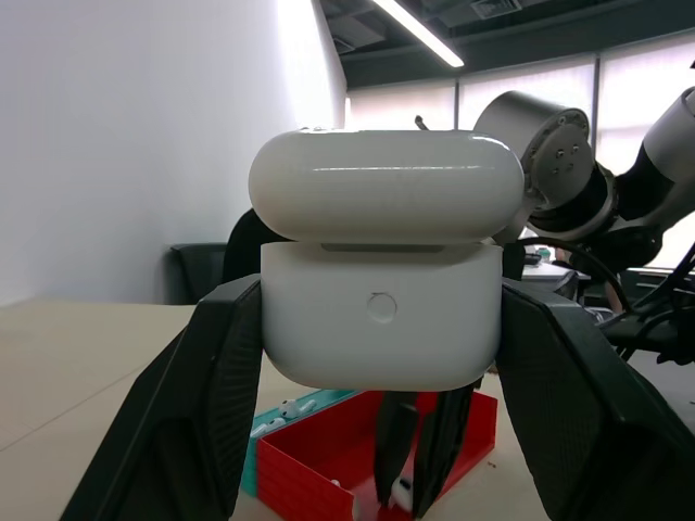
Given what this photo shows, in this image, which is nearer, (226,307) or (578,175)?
(226,307)

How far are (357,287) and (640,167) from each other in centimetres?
31.7

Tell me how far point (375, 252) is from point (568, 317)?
0.04 m

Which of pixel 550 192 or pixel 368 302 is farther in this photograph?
pixel 550 192

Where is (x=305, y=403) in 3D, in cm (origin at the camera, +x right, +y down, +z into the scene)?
(-2.9, 10.3, 31.4)

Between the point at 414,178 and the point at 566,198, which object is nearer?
the point at 414,178

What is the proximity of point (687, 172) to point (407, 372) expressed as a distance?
0.31 m

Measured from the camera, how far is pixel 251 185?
0.08m

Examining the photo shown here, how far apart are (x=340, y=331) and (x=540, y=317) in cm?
3.7

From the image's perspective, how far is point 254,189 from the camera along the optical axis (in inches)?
3.15

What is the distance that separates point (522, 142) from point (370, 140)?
188 millimetres

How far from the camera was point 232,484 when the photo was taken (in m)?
0.07

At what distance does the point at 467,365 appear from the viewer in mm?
84

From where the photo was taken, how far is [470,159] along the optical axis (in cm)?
7.5

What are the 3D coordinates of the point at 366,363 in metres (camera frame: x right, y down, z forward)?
(0.004, 0.020, 0.086)

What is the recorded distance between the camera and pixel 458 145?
0.251 feet

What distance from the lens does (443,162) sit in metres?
0.07

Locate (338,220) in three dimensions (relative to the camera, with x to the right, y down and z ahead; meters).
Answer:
(-0.001, -0.008, 0.078)

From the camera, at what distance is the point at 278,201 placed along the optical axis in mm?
77

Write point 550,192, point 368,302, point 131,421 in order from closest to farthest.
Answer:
1. point 131,421
2. point 368,302
3. point 550,192

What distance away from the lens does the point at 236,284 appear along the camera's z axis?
0.299ft

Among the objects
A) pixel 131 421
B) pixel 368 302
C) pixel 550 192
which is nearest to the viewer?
pixel 131 421

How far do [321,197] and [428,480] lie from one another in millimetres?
168
